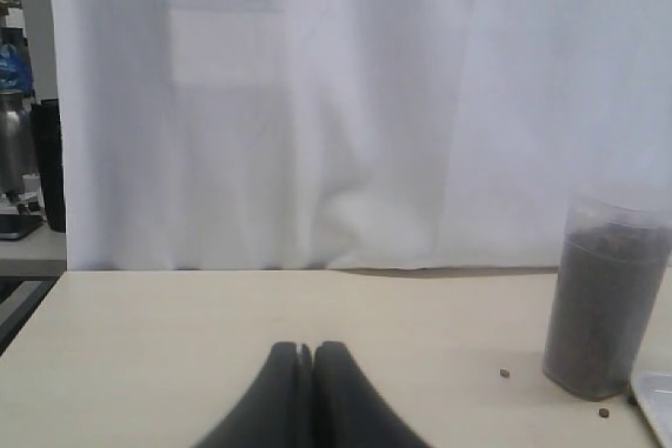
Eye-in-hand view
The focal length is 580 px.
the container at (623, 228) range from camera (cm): 44.1
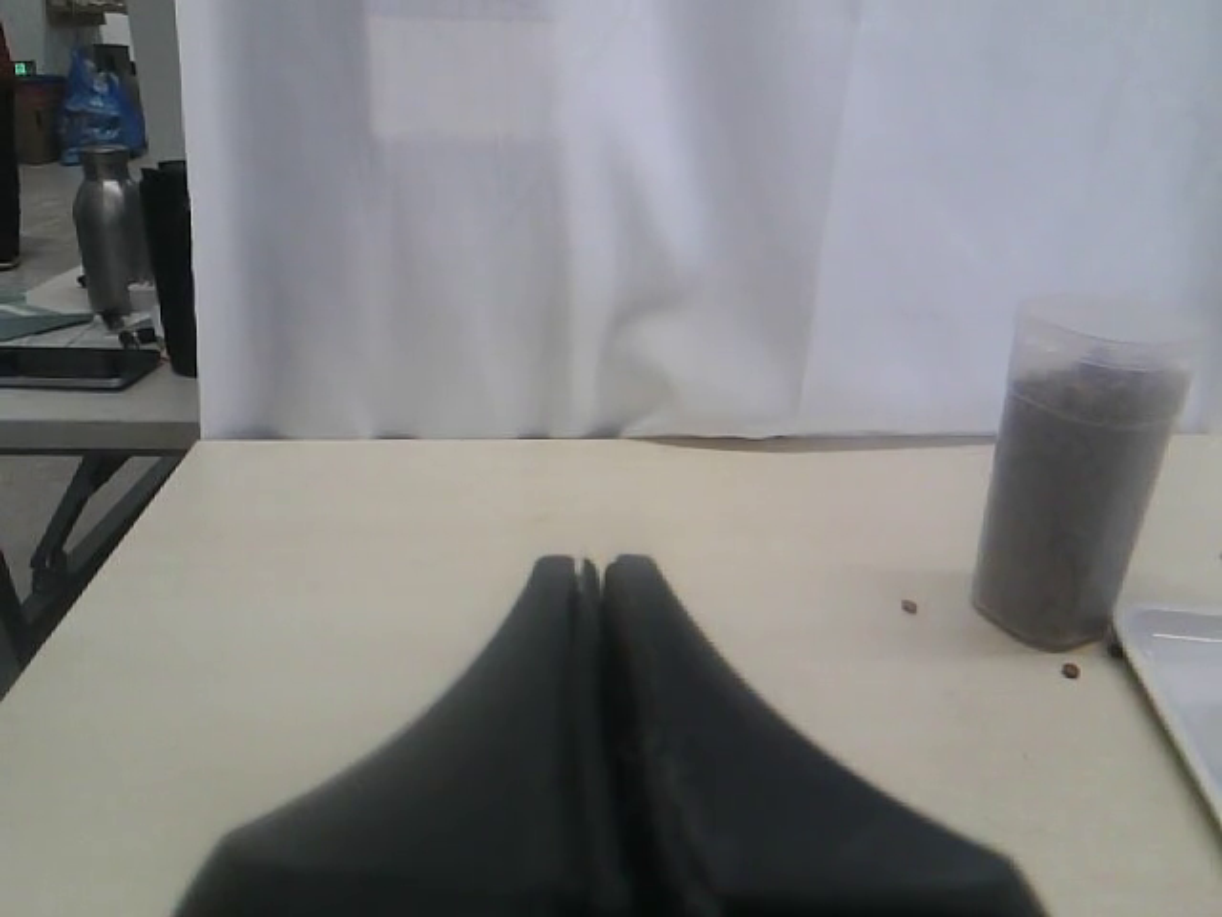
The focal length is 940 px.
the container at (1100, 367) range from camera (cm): 44.2
